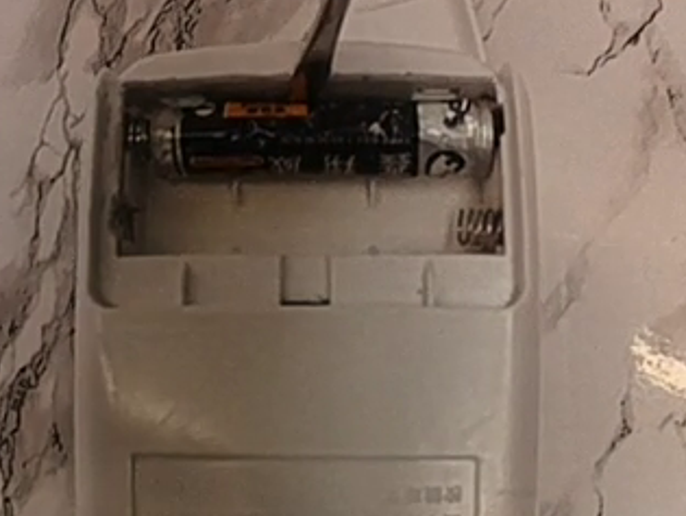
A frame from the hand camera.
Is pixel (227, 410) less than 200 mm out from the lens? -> Yes.
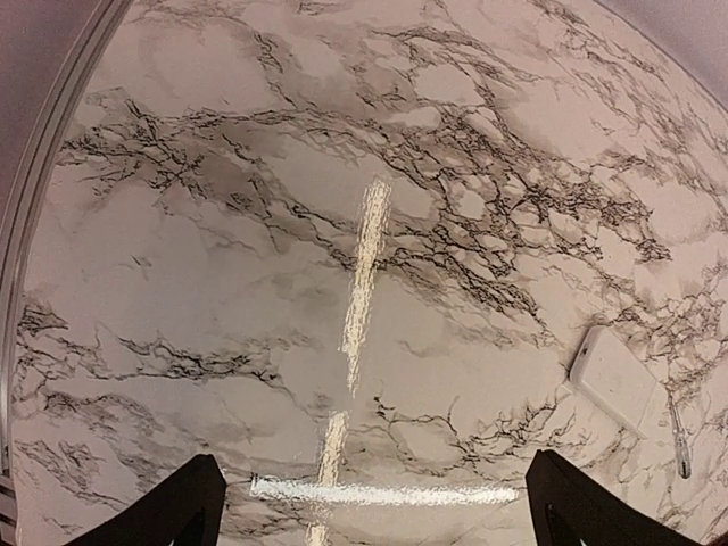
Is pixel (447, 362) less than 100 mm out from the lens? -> No.
